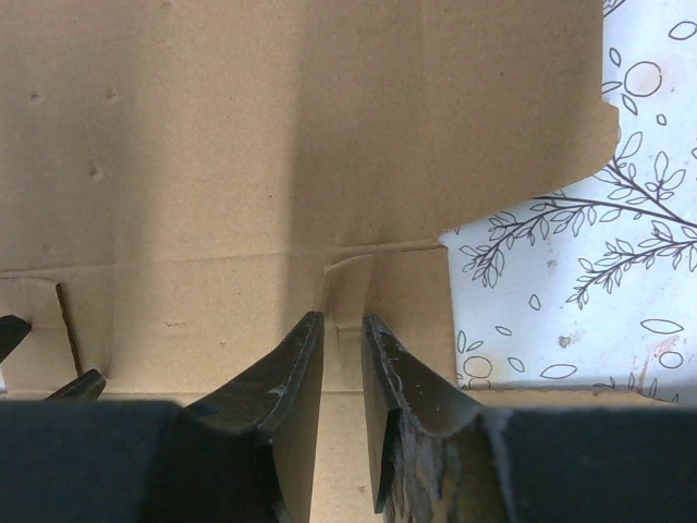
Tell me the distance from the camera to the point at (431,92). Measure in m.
Approximately 0.131 m.
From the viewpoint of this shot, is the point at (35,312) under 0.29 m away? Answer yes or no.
Yes
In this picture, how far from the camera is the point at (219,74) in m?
About 0.139 m.
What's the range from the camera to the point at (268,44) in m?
Maybe 0.134 m.
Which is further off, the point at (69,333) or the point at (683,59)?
I'd go with the point at (69,333).
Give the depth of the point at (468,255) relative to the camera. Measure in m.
Approximately 0.141 m.
